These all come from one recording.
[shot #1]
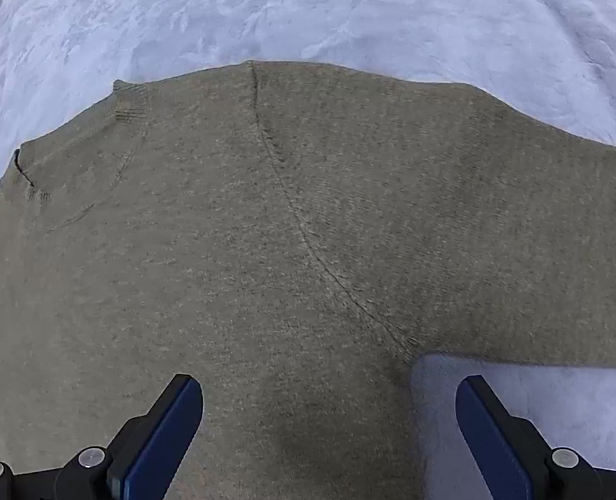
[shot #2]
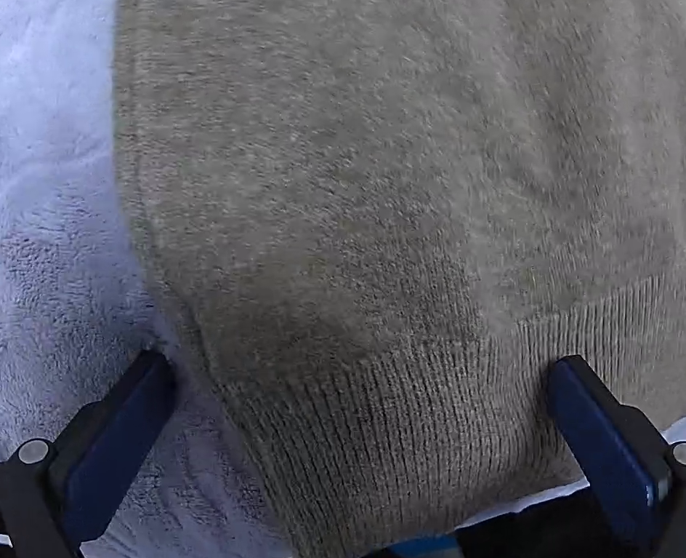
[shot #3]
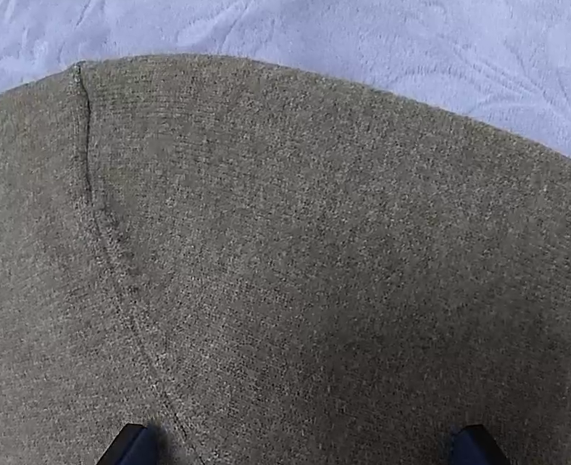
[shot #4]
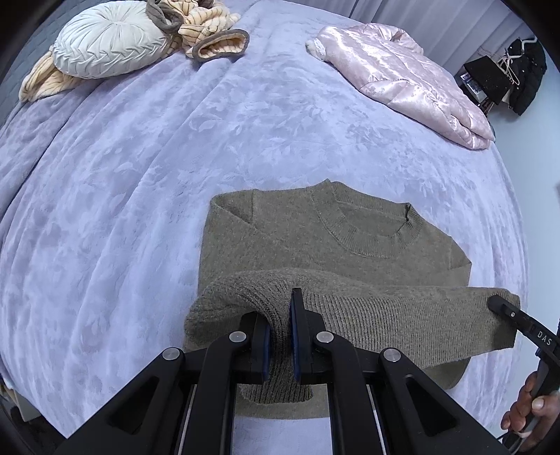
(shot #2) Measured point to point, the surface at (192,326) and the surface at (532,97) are 10.3 centimetres apart.
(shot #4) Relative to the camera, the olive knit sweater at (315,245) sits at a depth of 25.3 centimetres.
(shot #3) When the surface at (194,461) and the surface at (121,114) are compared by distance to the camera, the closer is the surface at (194,461).
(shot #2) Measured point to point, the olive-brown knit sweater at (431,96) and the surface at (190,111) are 5.5 centimetres apart.
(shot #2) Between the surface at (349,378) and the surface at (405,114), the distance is 6.1 centimetres.
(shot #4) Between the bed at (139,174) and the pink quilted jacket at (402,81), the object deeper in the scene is the pink quilted jacket.
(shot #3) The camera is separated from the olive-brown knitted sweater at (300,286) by 10.5 centimetres.
